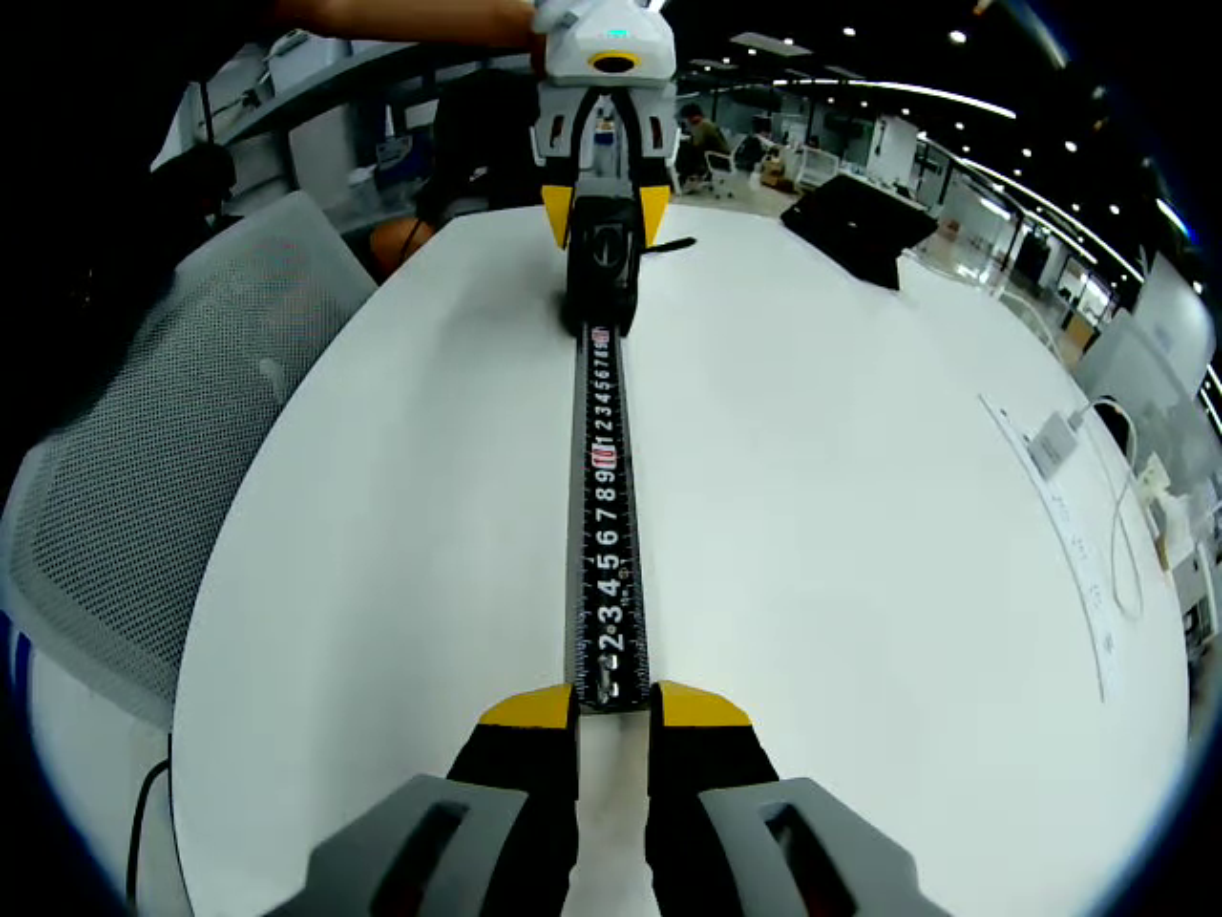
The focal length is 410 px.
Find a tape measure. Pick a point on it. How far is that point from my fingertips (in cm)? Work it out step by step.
Where the fingertips would meet: at (628, 672), depth ~ 12.5 cm
Tape measure: at (608, 597), depth ~ 13.7 cm
Ahead = object depth - fingertip depth = 13.7 - 12.5 = 1.2 cm
Right of the fingertips ~ -0.7 cm
Down from the fingertips ~ -2.4 cm
Distance = sqrt(ahead**2 + right**2 + down**2) = sqrt(1.2**2 + (-0.7)**2 + (-2.4)**2) = 2.8 cm
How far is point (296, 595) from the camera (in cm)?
14.2
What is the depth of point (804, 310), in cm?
30.6
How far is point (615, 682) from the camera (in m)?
0.117
